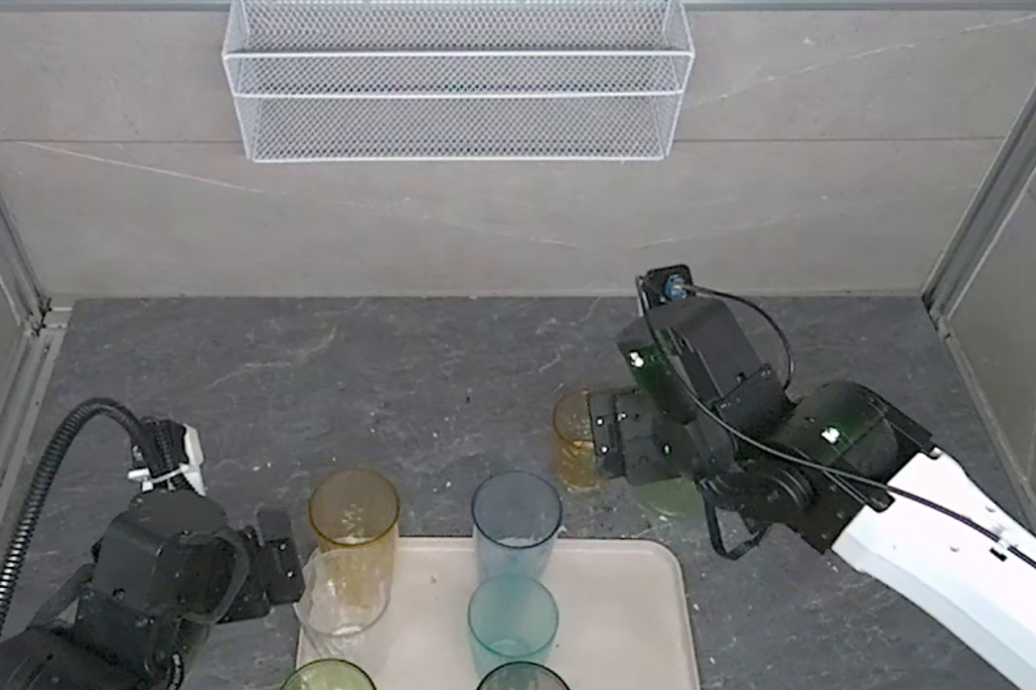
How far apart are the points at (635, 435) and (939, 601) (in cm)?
23.7
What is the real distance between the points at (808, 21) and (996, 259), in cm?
42.4
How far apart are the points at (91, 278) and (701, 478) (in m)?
0.93
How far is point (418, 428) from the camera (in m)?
1.11
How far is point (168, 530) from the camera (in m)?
0.52
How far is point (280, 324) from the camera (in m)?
1.22
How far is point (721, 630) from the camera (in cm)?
95.0
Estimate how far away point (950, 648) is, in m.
0.94
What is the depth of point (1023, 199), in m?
1.12
